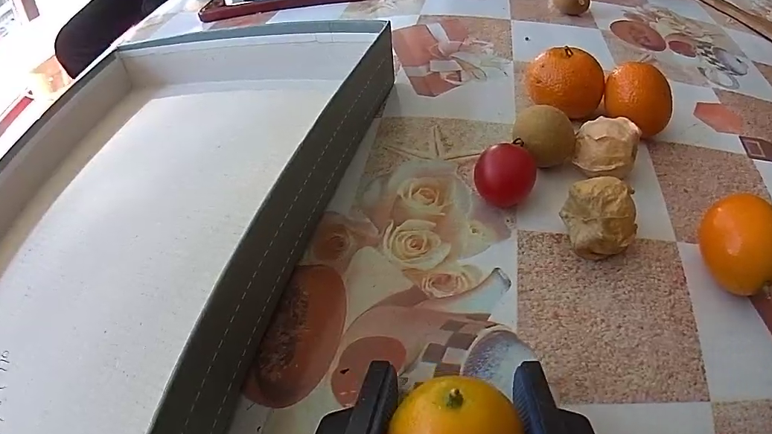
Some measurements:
> From this photo, how wide is the red tomato at pixel (503,175)? Answer in millimeters.
That'd be about 22 mm.
> Give the depth of the red tomato at pixel (503,175) relative to the camera. Answer in millimeters.
161 mm, roughly.
> How far from the camera would you say the kiwi at pixel (545,131) is? Answer in millimeters.
Depth: 173 mm.
> please estimate depth for the white tray at pixel (65,359)
Answer in millimeters.
Roughly 124 mm from the viewpoint.
